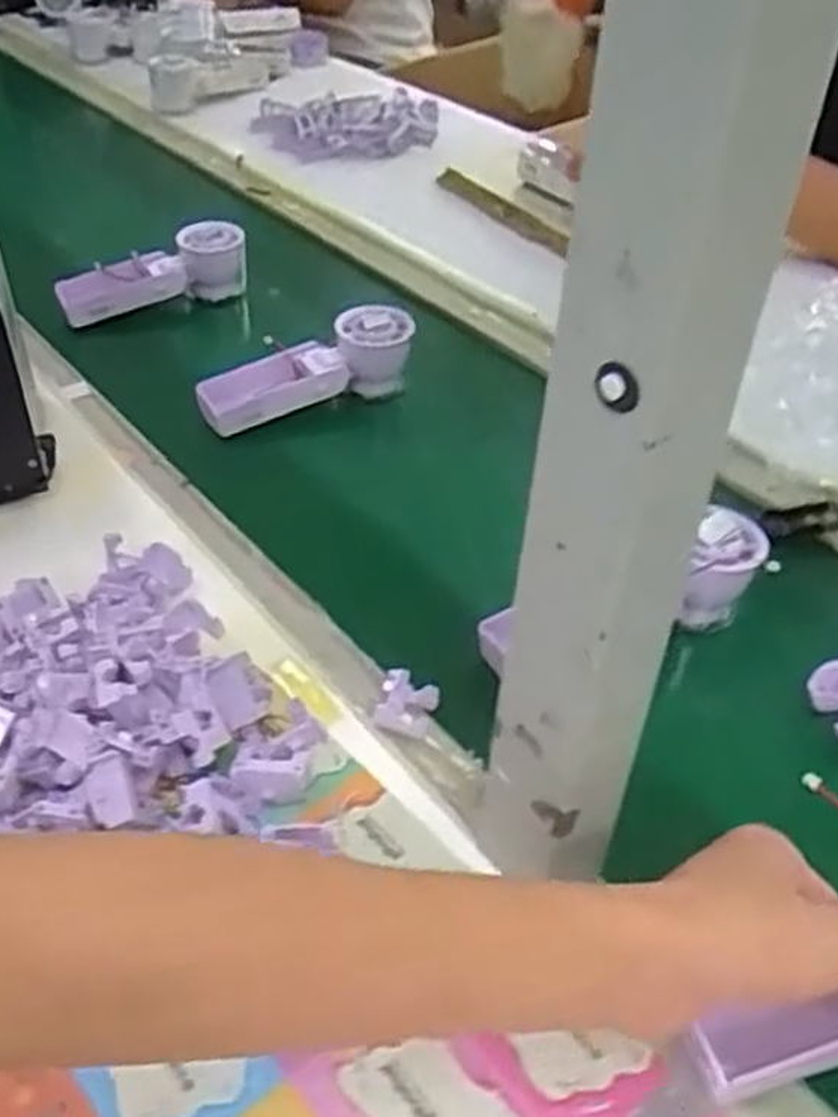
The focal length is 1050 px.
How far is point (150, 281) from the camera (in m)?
0.907
